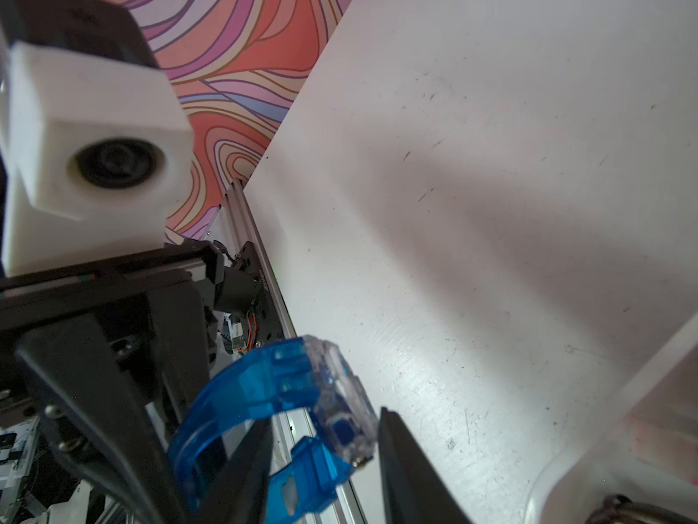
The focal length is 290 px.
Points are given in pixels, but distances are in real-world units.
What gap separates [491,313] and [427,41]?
30.9cm

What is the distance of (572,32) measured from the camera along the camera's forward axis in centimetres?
24.5

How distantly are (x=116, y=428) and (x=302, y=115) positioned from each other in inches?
20.80

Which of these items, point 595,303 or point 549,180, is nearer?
point 595,303

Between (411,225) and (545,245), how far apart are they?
11.5 centimetres

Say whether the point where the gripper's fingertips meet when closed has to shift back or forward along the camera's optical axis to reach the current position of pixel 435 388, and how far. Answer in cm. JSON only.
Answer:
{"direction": "forward", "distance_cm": 14.6}

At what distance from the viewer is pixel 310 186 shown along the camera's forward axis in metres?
0.440

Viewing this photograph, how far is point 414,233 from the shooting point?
0.294 m

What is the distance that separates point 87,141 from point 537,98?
30.0 cm

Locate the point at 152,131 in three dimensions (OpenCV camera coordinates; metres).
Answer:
(-0.052, -0.032, 0.074)

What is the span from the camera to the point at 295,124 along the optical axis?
53.1 cm

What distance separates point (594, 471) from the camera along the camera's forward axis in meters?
0.171

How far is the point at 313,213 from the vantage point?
0.417 m

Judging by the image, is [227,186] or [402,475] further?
[227,186]

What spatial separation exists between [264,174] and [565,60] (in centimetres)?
46.7

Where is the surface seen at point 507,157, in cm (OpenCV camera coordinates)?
(13.1, -8.1, 25.2)

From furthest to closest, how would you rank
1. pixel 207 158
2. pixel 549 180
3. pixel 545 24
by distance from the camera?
pixel 207 158 → pixel 545 24 → pixel 549 180

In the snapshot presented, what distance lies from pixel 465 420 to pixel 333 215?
0.842 ft

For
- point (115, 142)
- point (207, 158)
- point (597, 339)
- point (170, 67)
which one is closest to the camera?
point (115, 142)

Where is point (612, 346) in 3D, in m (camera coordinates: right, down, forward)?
(0.153, 0.046, 0.181)

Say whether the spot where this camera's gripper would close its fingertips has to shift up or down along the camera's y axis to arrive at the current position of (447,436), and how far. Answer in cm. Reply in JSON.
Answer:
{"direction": "down", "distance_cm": 7.2}

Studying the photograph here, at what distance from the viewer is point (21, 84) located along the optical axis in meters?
0.059

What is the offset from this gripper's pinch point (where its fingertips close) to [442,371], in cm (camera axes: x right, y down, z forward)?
(8.0, 3.2, 14.6)

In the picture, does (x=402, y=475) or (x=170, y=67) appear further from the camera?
(x=170, y=67)

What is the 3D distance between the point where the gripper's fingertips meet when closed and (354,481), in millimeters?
219

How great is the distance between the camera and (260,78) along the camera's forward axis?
21.61 inches

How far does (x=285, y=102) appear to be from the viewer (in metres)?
0.588
